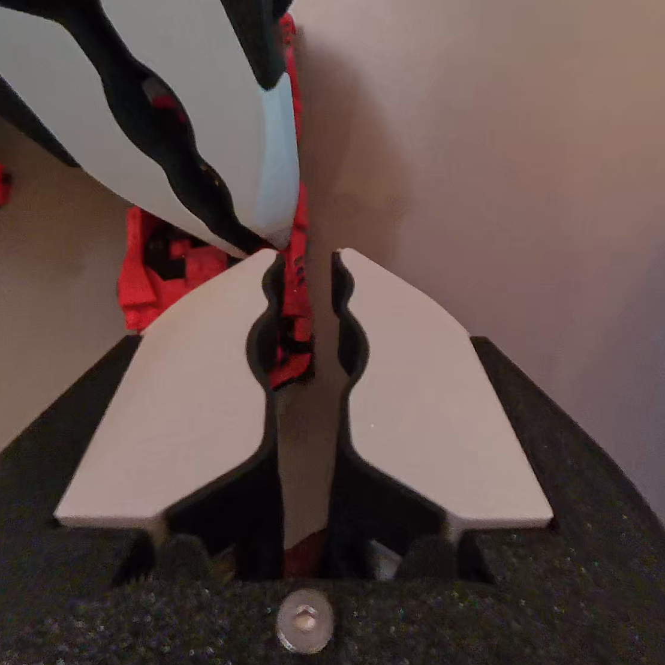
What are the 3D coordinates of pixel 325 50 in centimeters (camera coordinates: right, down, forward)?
(-0.4, -11.8, 18.9)

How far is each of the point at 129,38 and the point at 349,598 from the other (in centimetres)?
11.6

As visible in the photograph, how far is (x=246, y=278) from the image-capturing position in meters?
0.111

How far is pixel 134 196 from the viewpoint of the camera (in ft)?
0.443

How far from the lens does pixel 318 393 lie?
180mm

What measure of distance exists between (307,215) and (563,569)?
150 mm

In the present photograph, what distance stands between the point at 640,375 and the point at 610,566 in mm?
116

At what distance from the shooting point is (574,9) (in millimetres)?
170

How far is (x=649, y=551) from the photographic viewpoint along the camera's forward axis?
0.065 meters

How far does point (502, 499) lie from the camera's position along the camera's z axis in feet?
0.228

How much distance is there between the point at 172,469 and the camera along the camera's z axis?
7.1cm

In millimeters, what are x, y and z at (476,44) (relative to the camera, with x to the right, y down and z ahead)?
(54, -111, 177)

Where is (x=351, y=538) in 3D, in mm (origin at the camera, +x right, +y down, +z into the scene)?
(5, 69, 173)

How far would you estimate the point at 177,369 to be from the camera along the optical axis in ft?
0.285

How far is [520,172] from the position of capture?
0.559ft

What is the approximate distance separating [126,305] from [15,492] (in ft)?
0.363
